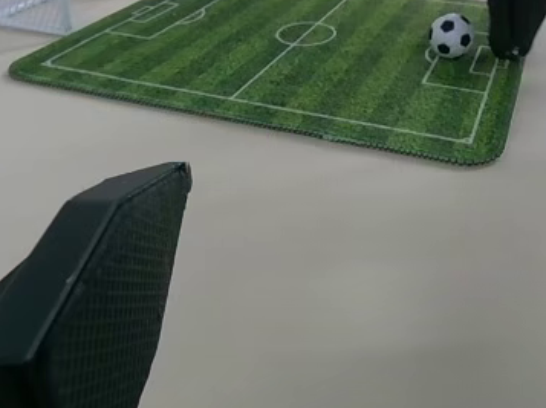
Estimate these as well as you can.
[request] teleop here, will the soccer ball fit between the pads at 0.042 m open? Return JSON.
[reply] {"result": true}
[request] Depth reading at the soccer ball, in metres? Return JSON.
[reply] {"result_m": 0.299}
